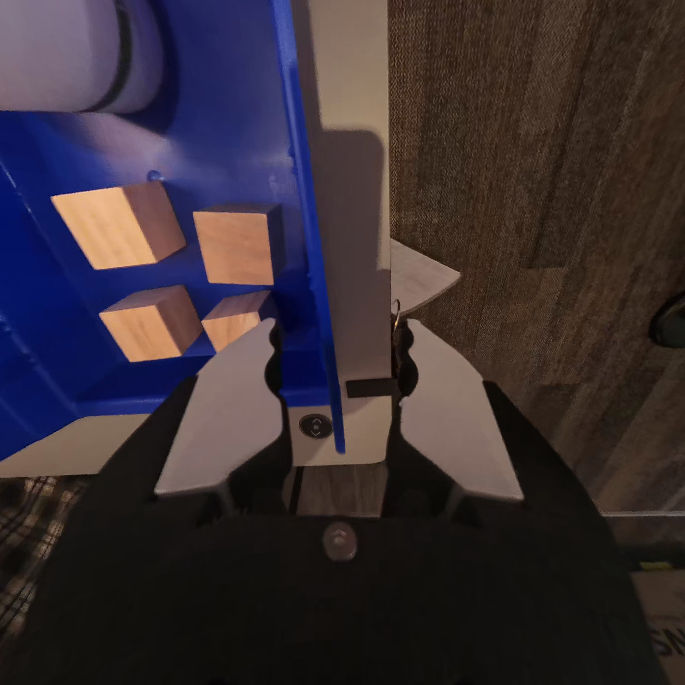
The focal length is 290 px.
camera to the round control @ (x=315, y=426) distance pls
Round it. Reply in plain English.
Looks like 29 cm.

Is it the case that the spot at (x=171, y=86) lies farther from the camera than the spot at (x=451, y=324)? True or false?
false

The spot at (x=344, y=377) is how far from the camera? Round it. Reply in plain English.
It's roughly 26 cm from the lens.

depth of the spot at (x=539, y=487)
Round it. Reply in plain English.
Depth: 6 cm.

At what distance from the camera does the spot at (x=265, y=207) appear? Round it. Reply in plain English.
About 17 cm from the camera.

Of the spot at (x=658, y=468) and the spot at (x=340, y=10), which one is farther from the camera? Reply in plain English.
The spot at (x=658, y=468) is the farther one.

